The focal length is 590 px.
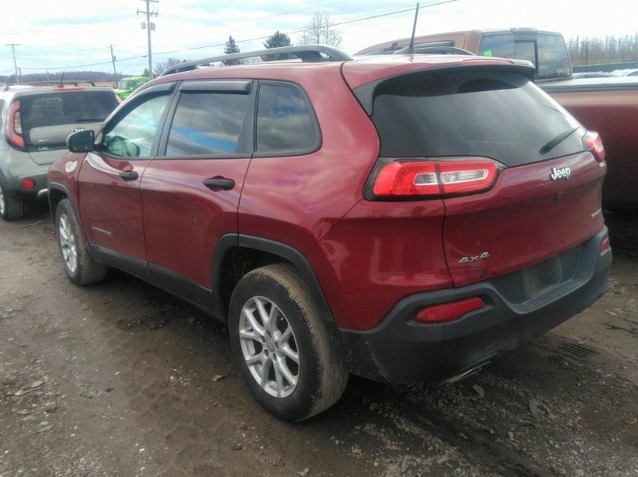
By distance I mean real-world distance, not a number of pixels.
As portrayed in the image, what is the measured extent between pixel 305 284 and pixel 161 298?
2.52 meters

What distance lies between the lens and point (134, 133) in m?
4.26

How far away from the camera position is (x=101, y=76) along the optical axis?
64.1 metres

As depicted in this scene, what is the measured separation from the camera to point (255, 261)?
3324 mm

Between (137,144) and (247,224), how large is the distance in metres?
1.62

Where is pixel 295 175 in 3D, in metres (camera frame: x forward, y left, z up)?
(2.77, 0.11, 0.29)

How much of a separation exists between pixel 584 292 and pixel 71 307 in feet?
12.7

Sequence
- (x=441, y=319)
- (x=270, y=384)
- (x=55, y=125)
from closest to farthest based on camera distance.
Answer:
(x=441, y=319) → (x=270, y=384) → (x=55, y=125)

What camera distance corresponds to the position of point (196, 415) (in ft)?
10.6

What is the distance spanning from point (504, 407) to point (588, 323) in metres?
1.30

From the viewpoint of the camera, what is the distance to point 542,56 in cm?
784

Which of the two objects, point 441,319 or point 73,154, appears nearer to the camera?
point 441,319

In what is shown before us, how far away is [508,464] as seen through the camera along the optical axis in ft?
8.81

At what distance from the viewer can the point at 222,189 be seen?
3.16 m

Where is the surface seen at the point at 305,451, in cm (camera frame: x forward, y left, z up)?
(289, 6, -102)

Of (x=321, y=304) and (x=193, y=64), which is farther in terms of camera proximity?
(x=193, y=64)

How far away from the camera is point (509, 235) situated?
257cm

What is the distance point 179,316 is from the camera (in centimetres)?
459

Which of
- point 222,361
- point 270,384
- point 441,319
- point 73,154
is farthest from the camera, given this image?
point 73,154

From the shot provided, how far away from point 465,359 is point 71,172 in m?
3.78

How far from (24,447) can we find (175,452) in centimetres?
79

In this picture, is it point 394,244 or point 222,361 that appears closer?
point 394,244

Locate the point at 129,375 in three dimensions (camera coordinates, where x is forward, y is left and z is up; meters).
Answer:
(3.70, 1.16, -0.84)
